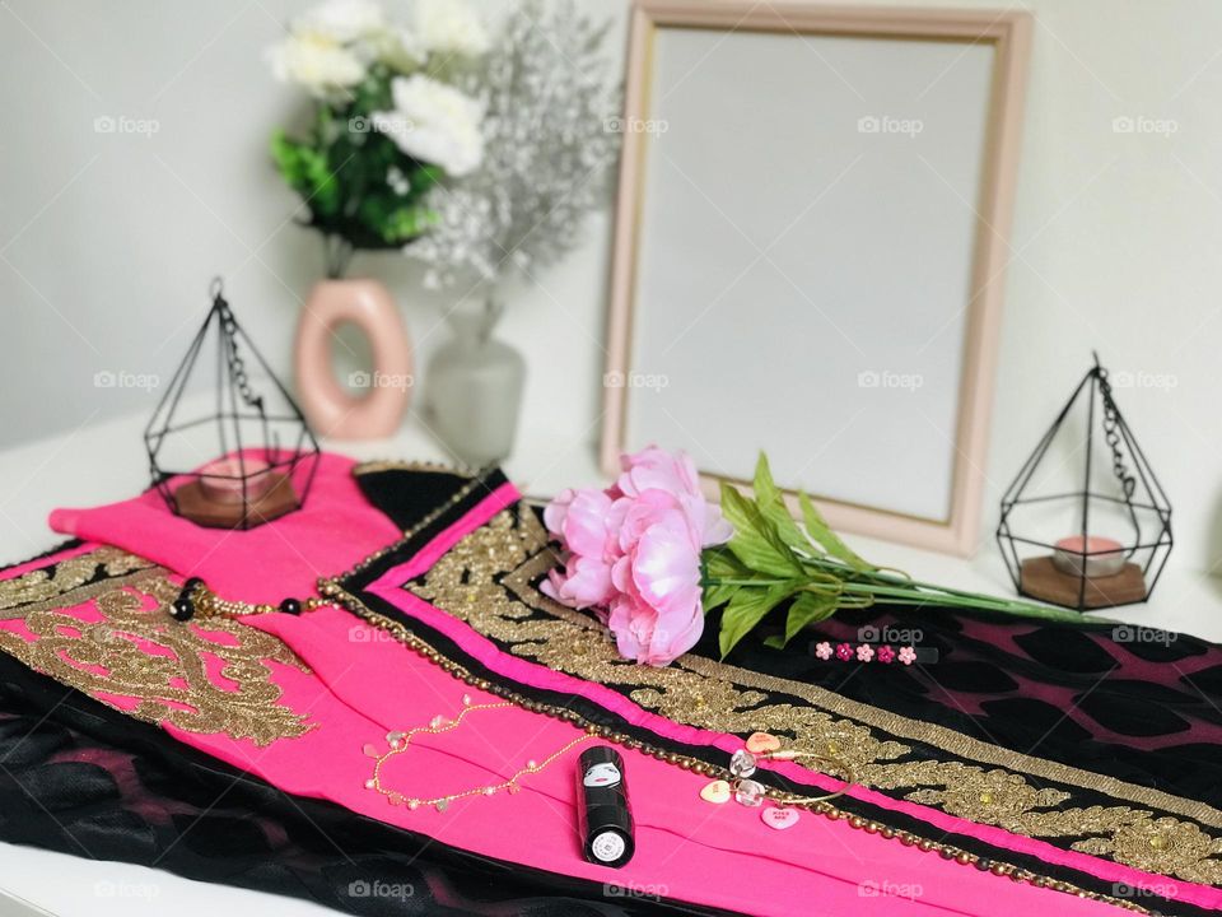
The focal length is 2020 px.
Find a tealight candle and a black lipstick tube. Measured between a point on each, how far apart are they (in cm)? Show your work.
Tealight candle: pixel (1088, 555), depth ≈ 107.1 cm
Black lipstick tube: pixel (603, 808), depth ≈ 84.8 cm
Gap across the image ≈ 27.3 cm
Depth gap = 107.1 - 84.8 = 22.3 cm
Total distance = √(gap across the image² + depth gap²) = √(27.3² + 22.3²) = 35.3 cm
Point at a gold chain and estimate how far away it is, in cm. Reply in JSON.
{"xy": [449, 725], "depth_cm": 91.5}
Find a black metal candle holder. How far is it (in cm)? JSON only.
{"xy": [1088, 511], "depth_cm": 114.1}
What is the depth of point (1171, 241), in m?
1.076
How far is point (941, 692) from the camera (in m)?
0.945
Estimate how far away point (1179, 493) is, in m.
1.116
